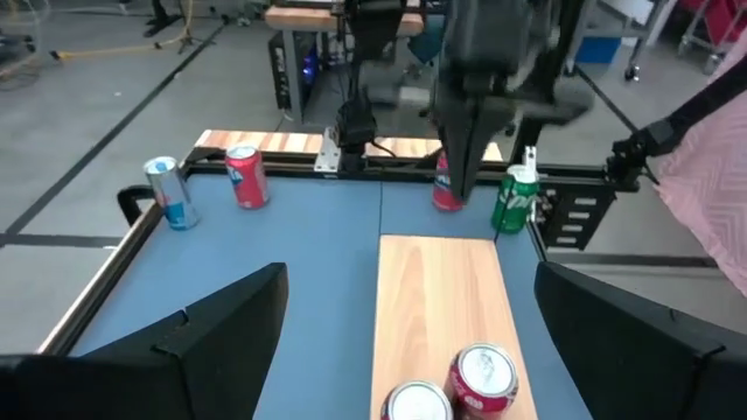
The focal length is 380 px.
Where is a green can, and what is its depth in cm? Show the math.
Location: (519, 186)
Endpoints: (504, 232), (527, 165)
Size in pixels = √((527 - 504)² + (232 - 165)²) = 71 px
Physical size ≈ 13.2 cm
Distance from the camera = focal length × physical size / size in pixels = 380 × 13.2 / 71 = 70.6 cm
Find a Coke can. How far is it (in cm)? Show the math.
Location: (483, 378)
Endpoints: (447, 381), (517, 381)
Size in pixels = 517 - 447 = 70 px
Physical size ≈ 6.6 cm
Distance from the camera = focal length × physical size / size in pixels = 380 × 6.6 / 70 = 35.8 cm
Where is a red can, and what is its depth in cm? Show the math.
Location: (245, 167)
Endpoints: (240, 144), (254, 208)
Size in pixels = √((254 - 240)² + (208 - 144)²) = 66 px
Physical size ≈ 12.9 cm
Distance from the camera = focal length × physical size / size in pixels = 380 × 12.9 / 66 = 74.3 cm
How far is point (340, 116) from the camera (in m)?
0.786
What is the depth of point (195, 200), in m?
0.784
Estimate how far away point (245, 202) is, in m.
0.756
